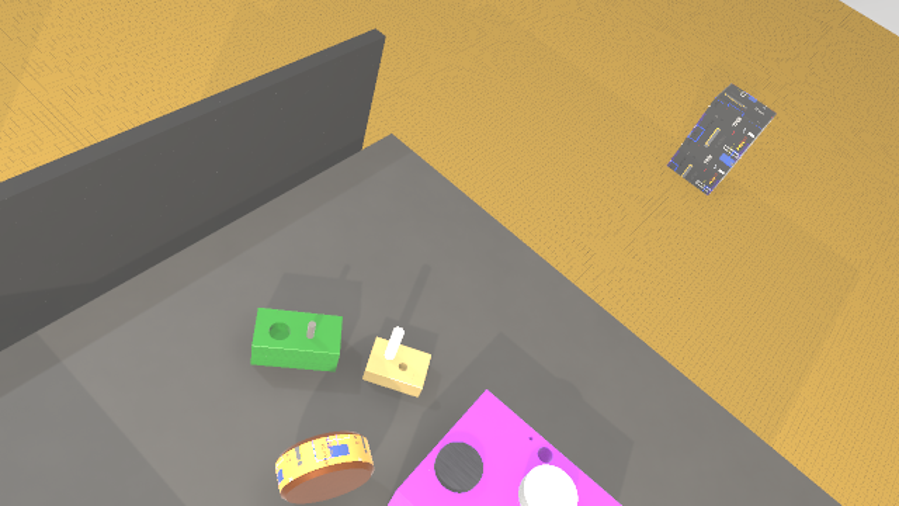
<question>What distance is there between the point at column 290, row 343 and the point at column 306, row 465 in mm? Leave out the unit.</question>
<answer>147</answer>
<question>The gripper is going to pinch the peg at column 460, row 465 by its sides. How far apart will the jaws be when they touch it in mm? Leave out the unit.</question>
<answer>45</answer>
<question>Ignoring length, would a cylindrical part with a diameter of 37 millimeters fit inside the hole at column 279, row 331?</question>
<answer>no</answer>
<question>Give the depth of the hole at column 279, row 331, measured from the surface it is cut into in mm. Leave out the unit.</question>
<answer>8</answer>
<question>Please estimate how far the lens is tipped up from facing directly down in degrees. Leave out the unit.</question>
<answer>41</answer>
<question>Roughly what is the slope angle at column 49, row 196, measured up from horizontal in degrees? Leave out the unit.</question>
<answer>90</answer>
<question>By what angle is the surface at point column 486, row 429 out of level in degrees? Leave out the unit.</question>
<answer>0</answer>
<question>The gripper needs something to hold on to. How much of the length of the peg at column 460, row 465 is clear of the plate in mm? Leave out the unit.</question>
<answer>8</answer>
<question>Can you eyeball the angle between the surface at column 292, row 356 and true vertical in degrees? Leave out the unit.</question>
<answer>1</answer>
